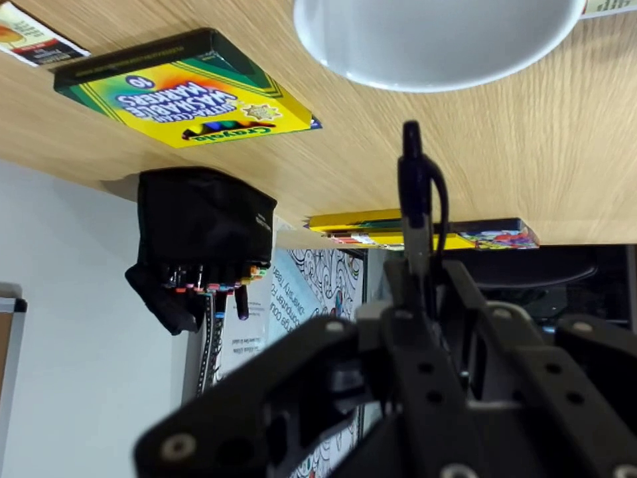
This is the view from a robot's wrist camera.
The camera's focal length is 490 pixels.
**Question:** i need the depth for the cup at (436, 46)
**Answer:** 19.8 cm

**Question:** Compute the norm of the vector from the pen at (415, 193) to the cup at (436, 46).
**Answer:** 8.7 cm

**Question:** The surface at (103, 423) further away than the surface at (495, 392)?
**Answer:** Yep

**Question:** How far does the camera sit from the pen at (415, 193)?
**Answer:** 14.4 cm

